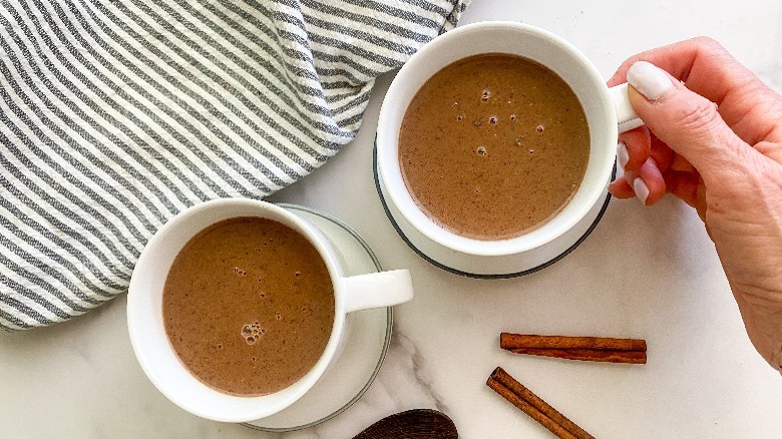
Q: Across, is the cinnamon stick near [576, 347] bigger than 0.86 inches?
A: no
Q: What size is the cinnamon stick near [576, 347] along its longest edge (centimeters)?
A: ~7.6 centimeters
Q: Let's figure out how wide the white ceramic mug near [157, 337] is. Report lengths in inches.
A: ~4.0 inches
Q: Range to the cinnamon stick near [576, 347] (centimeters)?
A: ~62.5 centimeters
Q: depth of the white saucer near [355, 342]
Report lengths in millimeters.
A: ~625 millimeters
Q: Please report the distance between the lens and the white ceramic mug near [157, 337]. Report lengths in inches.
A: ~22.8 inches
